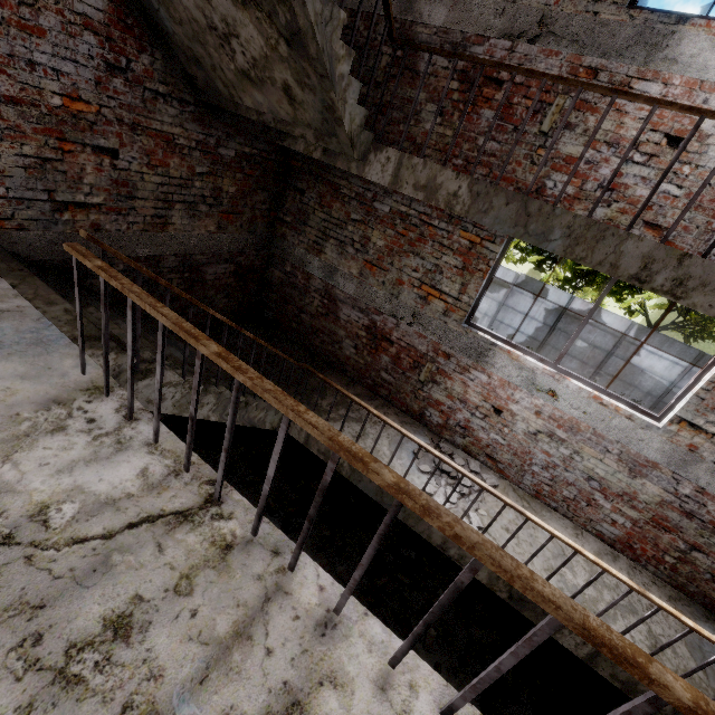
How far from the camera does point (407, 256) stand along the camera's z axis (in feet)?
17.1

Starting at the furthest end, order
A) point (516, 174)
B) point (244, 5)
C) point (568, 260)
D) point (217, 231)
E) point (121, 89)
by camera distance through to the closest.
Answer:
point (568, 260) > point (217, 231) > point (516, 174) > point (121, 89) > point (244, 5)

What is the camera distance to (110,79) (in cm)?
351

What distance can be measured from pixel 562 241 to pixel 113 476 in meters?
3.39

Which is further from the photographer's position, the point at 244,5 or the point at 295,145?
the point at 295,145

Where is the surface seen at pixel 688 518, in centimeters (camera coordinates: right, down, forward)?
(398, 194, 430)

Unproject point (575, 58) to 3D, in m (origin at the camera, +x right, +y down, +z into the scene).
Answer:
(2.26, -3.09, 3.70)

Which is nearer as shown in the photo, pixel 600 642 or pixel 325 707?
pixel 600 642

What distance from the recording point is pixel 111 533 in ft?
5.02

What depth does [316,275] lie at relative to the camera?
20.1ft

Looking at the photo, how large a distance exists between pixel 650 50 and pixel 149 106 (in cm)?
509

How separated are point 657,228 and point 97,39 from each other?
576 cm

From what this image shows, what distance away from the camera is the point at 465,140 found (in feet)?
14.5

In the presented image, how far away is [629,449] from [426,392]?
266 centimetres

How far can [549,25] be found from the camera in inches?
147

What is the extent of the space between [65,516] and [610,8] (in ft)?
19.2

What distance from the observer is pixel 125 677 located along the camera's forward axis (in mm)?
1183

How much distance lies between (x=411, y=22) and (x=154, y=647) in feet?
20.2

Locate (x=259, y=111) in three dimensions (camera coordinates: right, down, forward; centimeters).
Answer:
(-102, -258, 374)

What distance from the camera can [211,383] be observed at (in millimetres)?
3711

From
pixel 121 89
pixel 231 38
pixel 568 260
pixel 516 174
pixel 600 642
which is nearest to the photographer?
pixel 600 642

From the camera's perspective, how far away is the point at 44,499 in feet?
5.11
